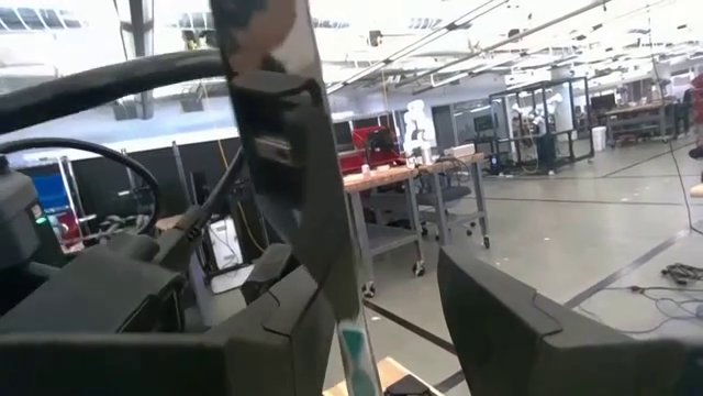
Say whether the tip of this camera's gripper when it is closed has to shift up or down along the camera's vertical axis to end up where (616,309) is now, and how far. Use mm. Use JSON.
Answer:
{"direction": "down", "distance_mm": 667}

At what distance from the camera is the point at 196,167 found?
4215 mm

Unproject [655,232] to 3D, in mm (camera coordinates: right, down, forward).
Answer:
(2734, 290, 3187)

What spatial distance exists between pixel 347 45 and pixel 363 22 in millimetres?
461

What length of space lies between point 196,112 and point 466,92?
3.956 metres

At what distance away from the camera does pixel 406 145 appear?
335.5 cm

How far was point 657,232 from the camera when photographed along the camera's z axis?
3.181 m

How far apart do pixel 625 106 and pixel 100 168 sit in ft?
22.979

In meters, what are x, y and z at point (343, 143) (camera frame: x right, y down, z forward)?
(-0.151, -0.871, 5.459)

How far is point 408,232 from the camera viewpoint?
11.205ft

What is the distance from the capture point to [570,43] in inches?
208.32

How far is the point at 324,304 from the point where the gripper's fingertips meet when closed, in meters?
0.036

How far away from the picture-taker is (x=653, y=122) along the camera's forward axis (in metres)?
5.039

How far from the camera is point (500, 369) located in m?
0.069

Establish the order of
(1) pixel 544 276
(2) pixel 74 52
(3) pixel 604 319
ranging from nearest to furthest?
(3) pixel 604 319 → (1) pixel 544 276 → (2) pixel 74 52

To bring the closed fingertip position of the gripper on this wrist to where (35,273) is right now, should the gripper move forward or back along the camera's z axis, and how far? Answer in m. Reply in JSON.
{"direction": "forward", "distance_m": 0.046}

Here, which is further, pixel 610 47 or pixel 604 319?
pixel 610 47

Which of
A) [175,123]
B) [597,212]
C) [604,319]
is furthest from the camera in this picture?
[175,123]

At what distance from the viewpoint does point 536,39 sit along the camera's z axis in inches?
209.90

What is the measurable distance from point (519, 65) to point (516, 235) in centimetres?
305.1

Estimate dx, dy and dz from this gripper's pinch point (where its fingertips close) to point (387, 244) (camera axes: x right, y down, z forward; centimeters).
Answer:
(29.9, 38.3, 312.7)

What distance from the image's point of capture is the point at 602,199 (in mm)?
4286

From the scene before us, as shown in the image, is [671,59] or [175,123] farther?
[671,59]

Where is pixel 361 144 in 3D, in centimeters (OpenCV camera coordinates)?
(12.3, -78.0, 498.5)

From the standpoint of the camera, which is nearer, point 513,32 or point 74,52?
point 74,52

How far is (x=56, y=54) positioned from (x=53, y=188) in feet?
4.199

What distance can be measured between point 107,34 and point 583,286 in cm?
456.9
